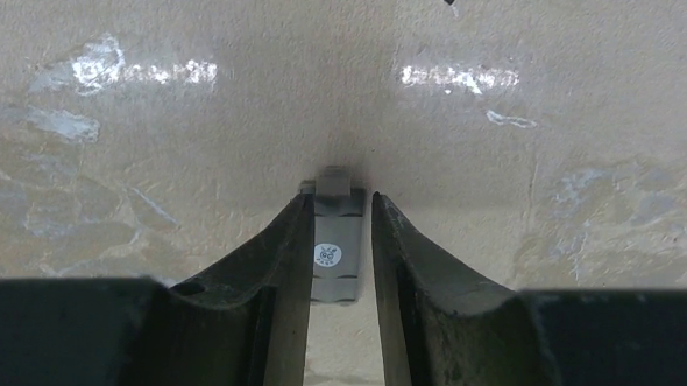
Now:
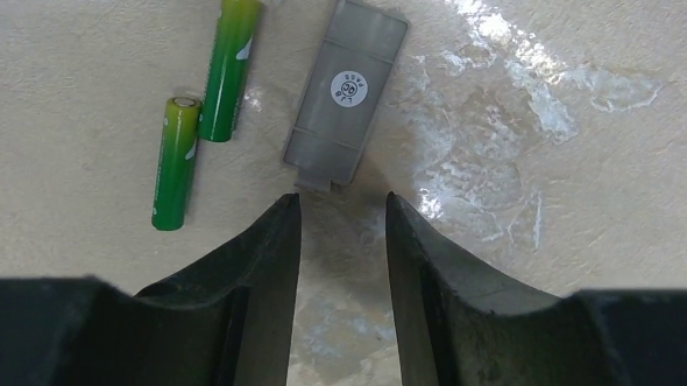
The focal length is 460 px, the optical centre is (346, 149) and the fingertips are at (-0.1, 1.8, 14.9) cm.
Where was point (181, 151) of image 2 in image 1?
out of view
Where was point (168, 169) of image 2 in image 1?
out of view
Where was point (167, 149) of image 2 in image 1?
out of view
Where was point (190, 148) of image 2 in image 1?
out of view
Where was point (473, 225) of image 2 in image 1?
[110, 238]
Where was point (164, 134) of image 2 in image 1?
out of view
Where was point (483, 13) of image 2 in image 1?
out of view
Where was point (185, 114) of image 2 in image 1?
out of view
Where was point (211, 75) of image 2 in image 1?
out of view
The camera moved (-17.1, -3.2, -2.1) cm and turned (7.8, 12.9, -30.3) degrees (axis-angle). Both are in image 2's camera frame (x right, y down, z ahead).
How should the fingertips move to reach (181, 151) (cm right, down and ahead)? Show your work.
In image 1: out of view, so can't triangulate
Depth by eye ≈ 13.7 cm
Right of the camera = (x - centre x) * depth / focal length = (181 - 346) * 13.7 / 460 = -4.9 cm
Down from the camera = (y - centre y) * depth / focal length = (151 - 149) * 13.7 / 460 = 0.1 cm
From the fingertips = (right, down, depth) - fingertips = (-4.9, 0.1, 13.7) - (-0.1, 1.8, 14.9) = (-4.8, -1.7, -1.2) cm
Is that point where the fingertips would close? no
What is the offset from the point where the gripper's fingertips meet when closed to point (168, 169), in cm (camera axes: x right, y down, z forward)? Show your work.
In image 1: out of view, so can't triangulate
Depth by eye ≈ 13.9 cm
Right of the camera = (x - centre x) * depth / focal length = (168 - 346) * 13.9 / 460 = -5.4 cm
Down from the camera = (y - centre y) * depth / focal length = (169 - 149) * 13.9 / 460 = 0.6 cm
From the fingertips = (right, down, depth) - fingertips = (-5.4, 0.6, 13.9) - (-0.1, 1.8, 14.9) = (-5.3, -1.2, -1.0) cm
Is that point where the fingertips would close? no
